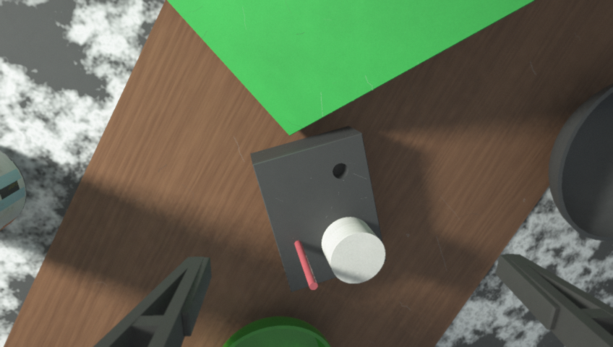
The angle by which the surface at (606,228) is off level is 65 deg.
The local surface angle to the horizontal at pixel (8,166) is 90 deg.
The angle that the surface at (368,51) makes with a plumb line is 46 deg.
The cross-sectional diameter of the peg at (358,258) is 0.031 meters.
